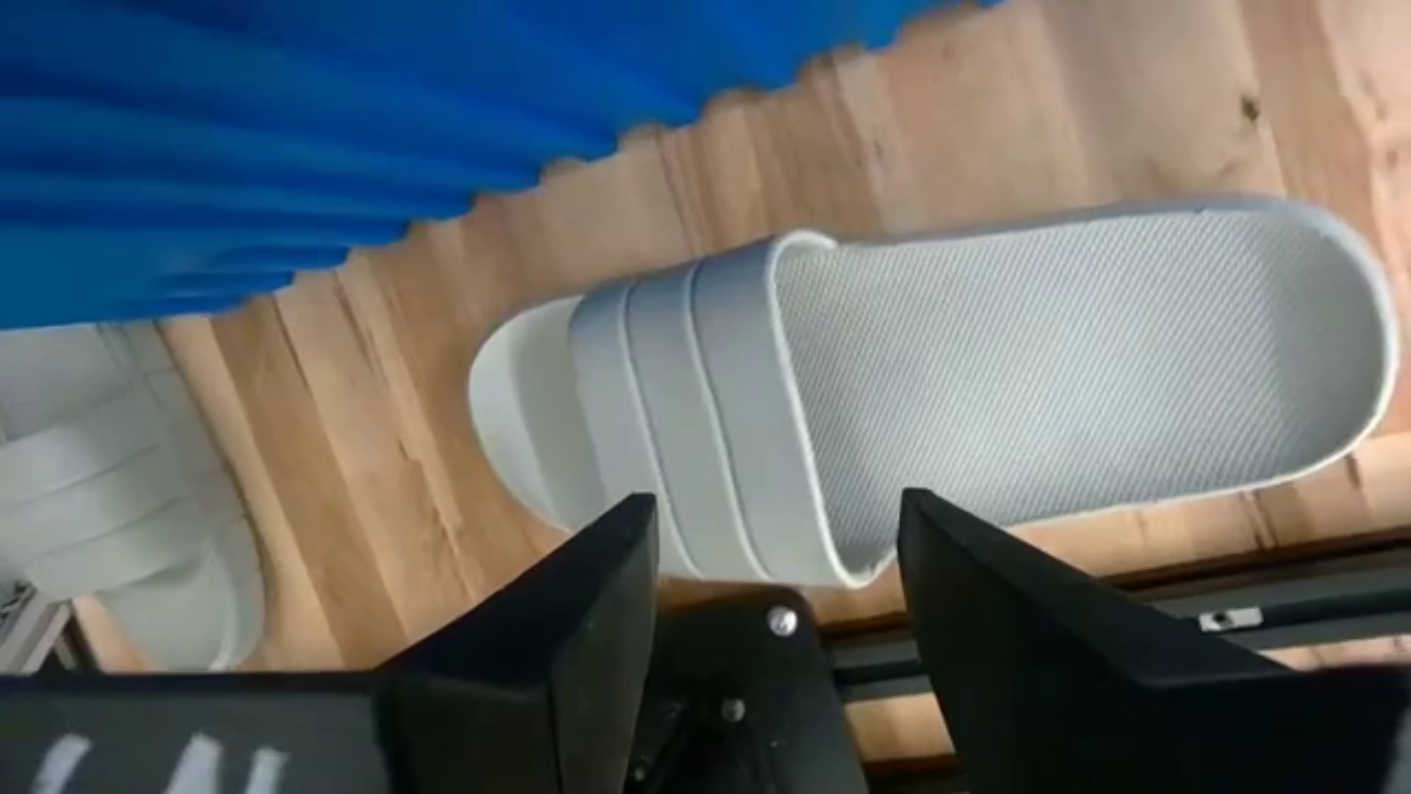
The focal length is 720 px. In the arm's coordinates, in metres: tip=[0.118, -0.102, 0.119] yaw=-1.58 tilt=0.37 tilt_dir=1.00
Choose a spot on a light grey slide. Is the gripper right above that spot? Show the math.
Light grey slide: pixel (946, 378)
Going straight down, the gripper lands at: (878, 395)
Error right in the image ≈ 0.020 m
Error up in the image ≈ 0.006 m
Image right, in the arm's axes = (cos(yaw), sin(yaw)) = (cos(-1.58), sin(-1.58)) = (-0.009, -1.000)
Image up, in the arm's axes = (-sin(yaw), cos(yaw)) = (1.000, -0.009)
Move = error right · image right + error up · image up = 0.020 · (-0.009, -1.000) + 0.006 · (1.000, -0.009) = (0.006, -0.020) m
New position = tip + move = (0.118, -0.102) + (0.006, -0.020) = (0.124, -0.122) m
Distance to move = √(0.006² + (-0.020)²) = 0.021 m
Lined up (within 0.02 m)? 0.021 ≥ 0.02, so no
